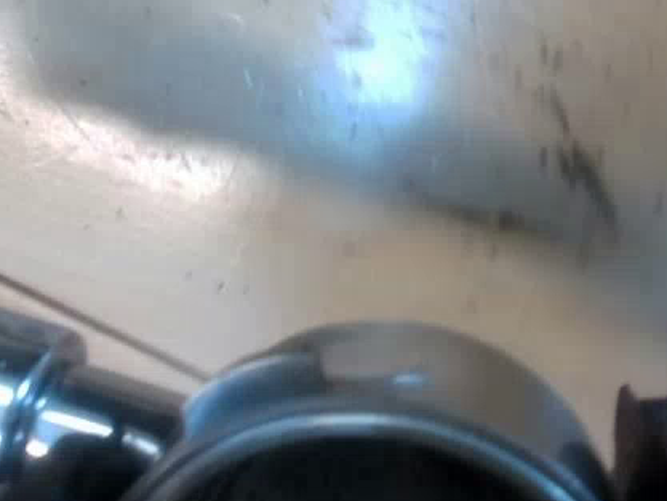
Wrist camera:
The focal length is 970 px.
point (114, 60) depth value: 0.25 m
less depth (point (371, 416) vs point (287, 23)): Point (371, 416)
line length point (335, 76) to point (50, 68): 0.07 m
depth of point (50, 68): 0.25 m
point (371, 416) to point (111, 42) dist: 0.17 m
